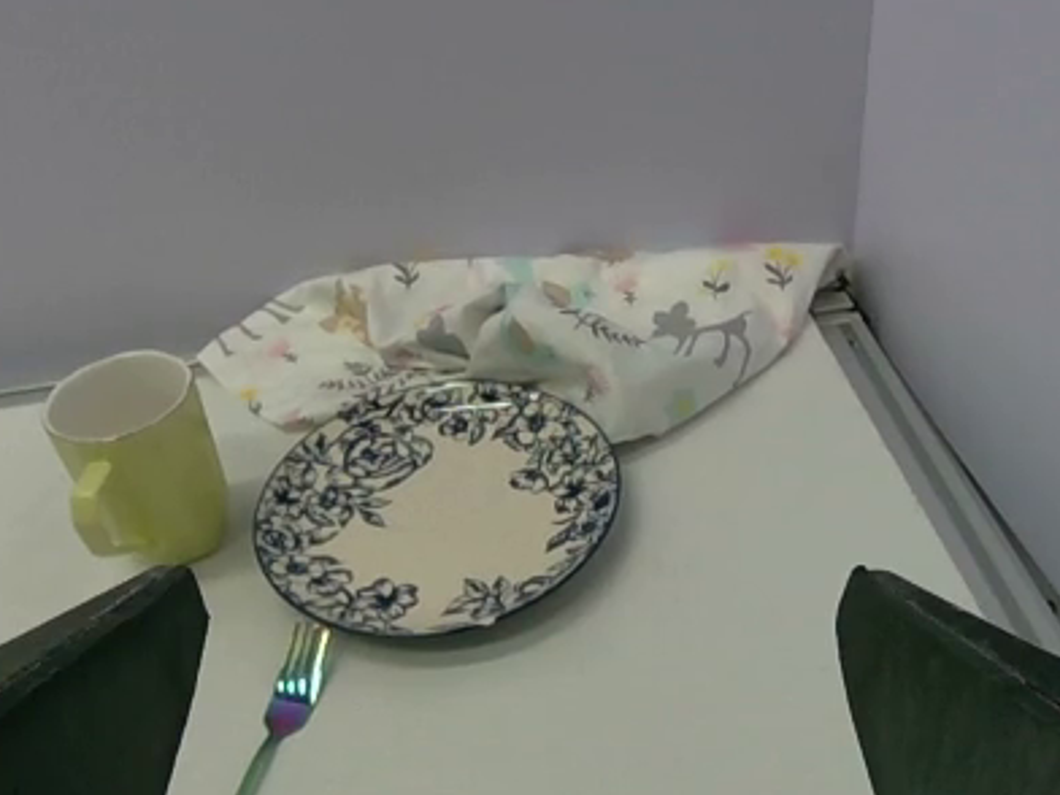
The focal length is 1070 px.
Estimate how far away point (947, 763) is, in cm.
10.9
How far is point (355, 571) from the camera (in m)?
0.599
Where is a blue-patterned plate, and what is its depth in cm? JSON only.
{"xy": [434, 509], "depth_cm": 63.0}
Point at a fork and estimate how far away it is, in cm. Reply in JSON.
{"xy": [309, 653], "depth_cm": 56.4}
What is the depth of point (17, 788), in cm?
9.7
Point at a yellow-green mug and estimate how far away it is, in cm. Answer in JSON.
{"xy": [128, 428], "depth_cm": 60.6}
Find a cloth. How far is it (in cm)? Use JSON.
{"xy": [639, 336], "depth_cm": 71.4}
